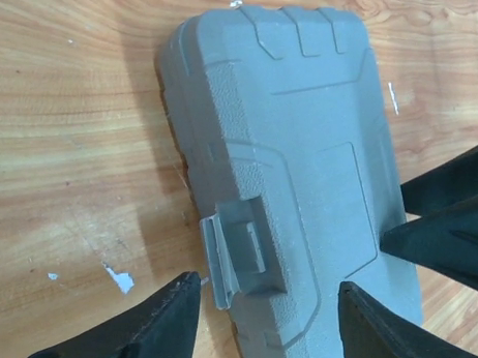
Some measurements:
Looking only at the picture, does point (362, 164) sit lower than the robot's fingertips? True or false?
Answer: False.
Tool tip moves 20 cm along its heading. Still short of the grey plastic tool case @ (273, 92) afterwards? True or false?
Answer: False.
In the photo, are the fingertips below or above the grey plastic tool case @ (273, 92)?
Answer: Below.
